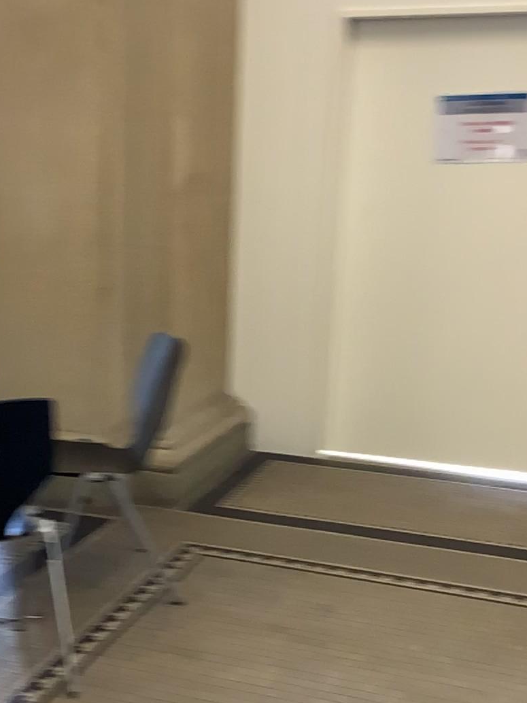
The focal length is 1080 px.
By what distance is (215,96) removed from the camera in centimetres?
445

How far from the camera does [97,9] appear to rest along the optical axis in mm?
4024

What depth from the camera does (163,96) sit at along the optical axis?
424 centimetres

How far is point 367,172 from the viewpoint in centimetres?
501

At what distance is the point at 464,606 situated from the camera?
3484mm

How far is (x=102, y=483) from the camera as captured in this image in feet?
14.2

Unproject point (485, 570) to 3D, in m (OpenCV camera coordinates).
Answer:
(0.77, 0.76, 3.80)

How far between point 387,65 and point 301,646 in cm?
280

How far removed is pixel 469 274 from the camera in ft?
16.3

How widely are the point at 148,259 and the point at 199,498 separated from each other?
990 millimetres

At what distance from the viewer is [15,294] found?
4.37 m

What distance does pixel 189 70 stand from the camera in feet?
14.1

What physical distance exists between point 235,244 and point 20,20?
4.53 ft

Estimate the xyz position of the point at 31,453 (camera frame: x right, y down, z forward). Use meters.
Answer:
(-0.58, 0.25, 2.69)

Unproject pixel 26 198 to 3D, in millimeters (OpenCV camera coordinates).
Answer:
(-938, -606, 4278)

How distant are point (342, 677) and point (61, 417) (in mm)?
1837
